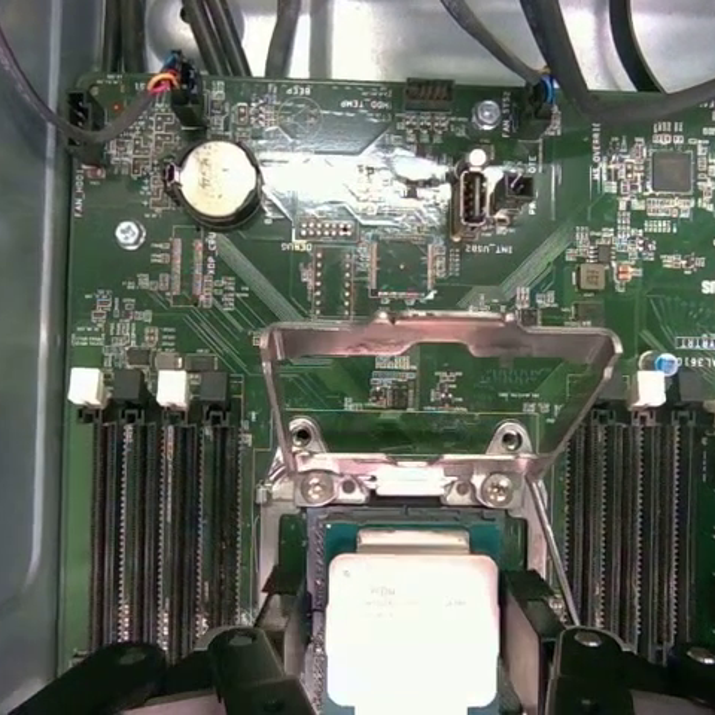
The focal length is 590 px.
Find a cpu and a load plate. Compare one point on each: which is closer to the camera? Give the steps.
Cpu: pixel (411, 617), depth ~ 13.1 cm
Load plate: pixel (437, 344), depth ~ 16.0 cm
Compare the depths: 13.1 < 16.0
Answer: cpu
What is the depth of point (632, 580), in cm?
15.7
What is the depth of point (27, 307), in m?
0.143
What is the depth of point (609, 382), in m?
0.162
